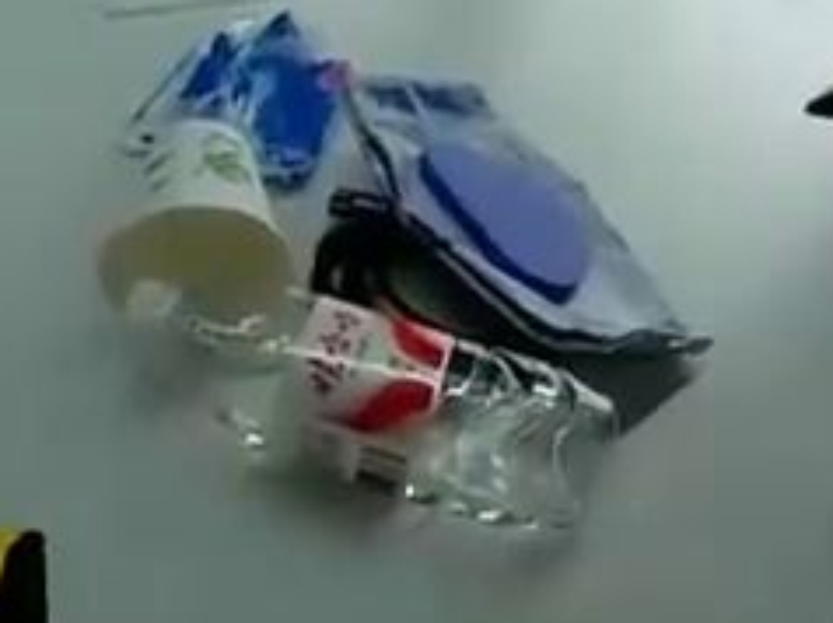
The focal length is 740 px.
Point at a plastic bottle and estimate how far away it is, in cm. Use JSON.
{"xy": [376, 397], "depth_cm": 22.7}
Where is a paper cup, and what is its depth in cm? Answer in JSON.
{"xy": [204, 236], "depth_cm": 25.7}
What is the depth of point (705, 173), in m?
0.508
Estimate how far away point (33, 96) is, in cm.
38.3
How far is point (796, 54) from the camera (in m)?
0.819
